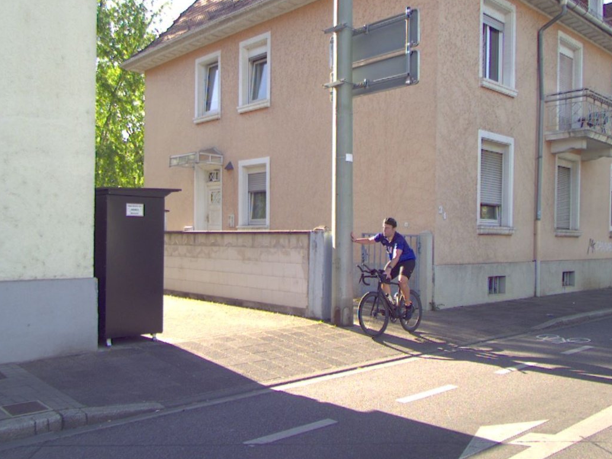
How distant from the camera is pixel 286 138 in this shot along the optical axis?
1552 centimetres

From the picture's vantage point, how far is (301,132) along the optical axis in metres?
15.2

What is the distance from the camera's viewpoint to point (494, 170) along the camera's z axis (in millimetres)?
14618

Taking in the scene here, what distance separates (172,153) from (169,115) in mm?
2330

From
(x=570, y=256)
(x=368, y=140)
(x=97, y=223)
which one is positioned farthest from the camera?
(x=570, y=256)

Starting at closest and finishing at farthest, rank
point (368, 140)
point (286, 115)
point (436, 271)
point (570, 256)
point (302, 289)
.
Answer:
point (302, 289) < point (436, 271) < point (368, 140) < point (286, 115) < point (570, 256)

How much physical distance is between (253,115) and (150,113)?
5632 millimetres

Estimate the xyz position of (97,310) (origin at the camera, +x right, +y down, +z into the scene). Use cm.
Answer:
(-255, 95, 693)

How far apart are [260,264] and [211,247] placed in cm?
157

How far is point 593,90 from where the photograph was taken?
15639 mm

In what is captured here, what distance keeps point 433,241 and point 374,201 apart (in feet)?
5.98

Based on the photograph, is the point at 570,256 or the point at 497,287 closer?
the point at 497,287

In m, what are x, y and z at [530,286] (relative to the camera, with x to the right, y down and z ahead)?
(5.56, 1.38, 15.44)

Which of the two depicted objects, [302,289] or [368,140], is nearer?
[302,289]

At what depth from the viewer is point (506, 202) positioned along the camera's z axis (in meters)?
15.0

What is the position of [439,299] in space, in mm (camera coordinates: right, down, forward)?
(2712, 1395, 12481)

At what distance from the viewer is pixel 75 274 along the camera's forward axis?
22.3ft

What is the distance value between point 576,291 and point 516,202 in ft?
11.6

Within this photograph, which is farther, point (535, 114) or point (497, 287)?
point (535, 114)

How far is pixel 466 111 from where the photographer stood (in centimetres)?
1332

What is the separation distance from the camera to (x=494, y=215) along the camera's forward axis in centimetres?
1478

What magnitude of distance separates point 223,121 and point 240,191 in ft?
7.28

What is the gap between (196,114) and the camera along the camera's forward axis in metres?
18.3
